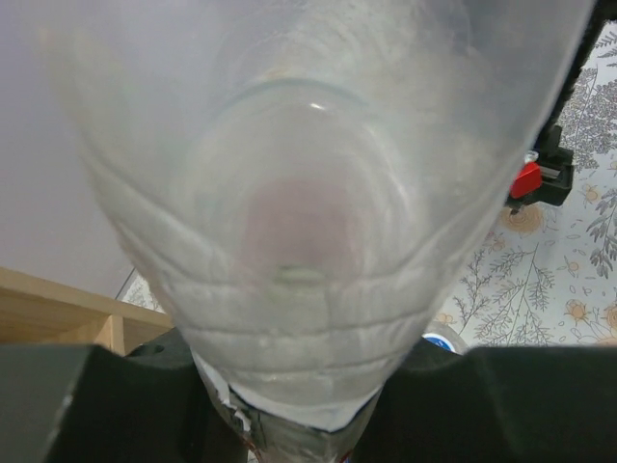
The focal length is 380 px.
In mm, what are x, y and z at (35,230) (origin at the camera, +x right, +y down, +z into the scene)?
(-328, -6, 462)

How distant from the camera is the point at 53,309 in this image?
0.274m

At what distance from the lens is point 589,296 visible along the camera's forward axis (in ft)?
1.285

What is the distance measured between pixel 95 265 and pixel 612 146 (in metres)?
0.693

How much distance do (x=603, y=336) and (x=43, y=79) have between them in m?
0.650

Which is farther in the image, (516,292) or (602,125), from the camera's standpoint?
(602,125)

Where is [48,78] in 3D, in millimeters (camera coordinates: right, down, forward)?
(-276, -171, 409)

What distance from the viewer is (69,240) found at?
0.503 metres

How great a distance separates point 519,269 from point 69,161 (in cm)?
55.1

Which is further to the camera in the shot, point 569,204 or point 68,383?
point 569,204

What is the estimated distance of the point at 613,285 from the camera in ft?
1.275

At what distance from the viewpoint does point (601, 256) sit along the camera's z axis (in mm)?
402

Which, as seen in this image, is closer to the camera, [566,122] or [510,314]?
[510,314]

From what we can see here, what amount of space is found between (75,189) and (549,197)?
52.2cm

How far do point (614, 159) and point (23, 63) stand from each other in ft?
2.172

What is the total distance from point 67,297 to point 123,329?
0.257 ft

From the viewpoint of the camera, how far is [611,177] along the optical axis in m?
0.427

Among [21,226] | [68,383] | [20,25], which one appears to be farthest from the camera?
[21,226]

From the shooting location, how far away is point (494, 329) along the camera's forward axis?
16.09 inches

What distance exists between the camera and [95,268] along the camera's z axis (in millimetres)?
553

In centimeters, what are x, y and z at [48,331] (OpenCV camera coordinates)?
(-20.8, 7.9, 30.8)

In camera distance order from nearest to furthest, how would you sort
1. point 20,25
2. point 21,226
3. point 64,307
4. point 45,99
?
point 64,307 → point 20,25 → point 45,99 → point 21,226

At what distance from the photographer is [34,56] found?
0.397 meters
